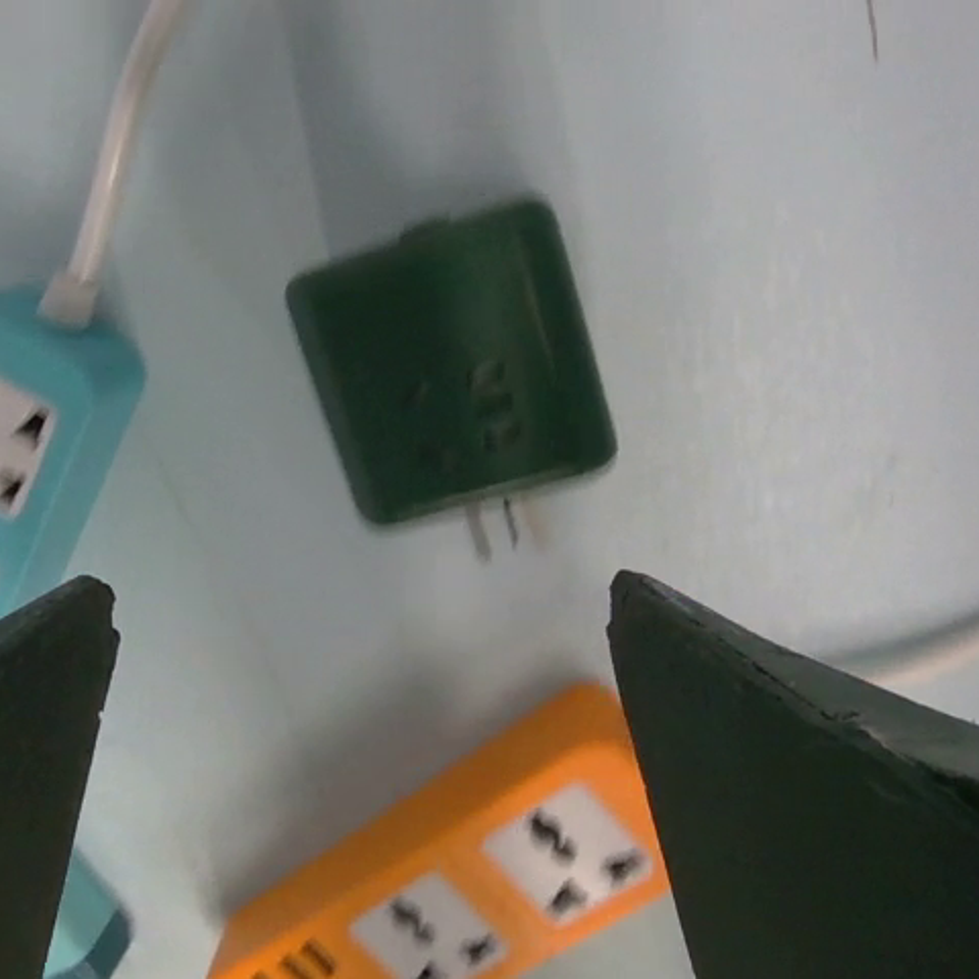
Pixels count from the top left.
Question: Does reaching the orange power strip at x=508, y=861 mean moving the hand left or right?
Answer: right

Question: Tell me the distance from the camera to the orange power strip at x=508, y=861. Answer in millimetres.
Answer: approx. 235 mm

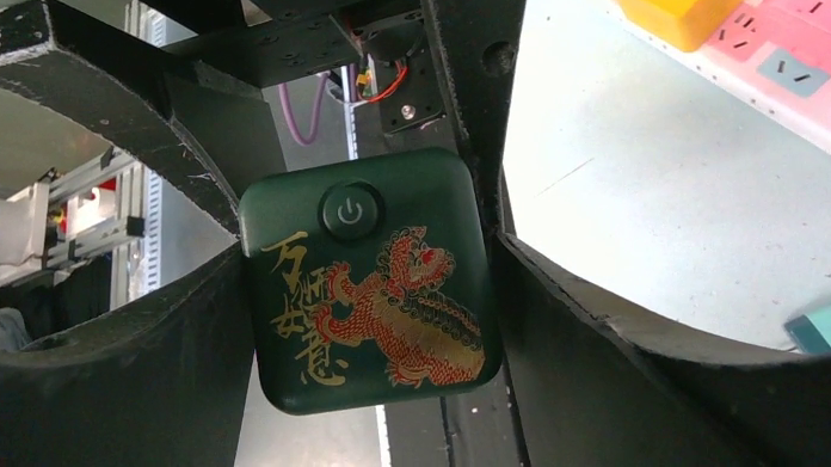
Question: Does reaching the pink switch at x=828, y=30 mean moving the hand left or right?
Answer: right

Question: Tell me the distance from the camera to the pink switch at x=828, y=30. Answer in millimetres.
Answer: approx. 267 mm

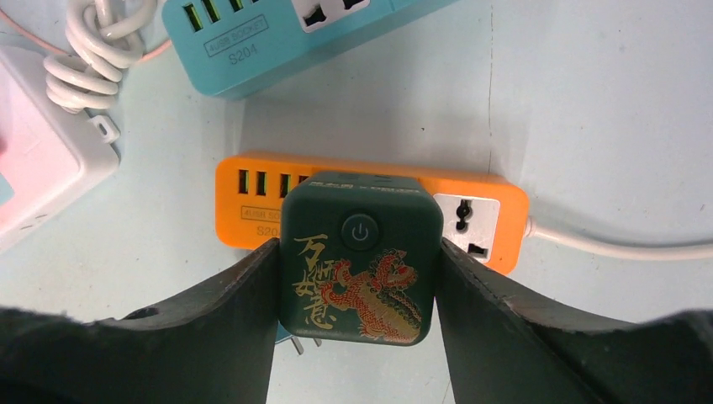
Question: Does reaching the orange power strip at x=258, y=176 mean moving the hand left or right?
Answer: left

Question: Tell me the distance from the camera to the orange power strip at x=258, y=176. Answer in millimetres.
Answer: approx. 185 mm

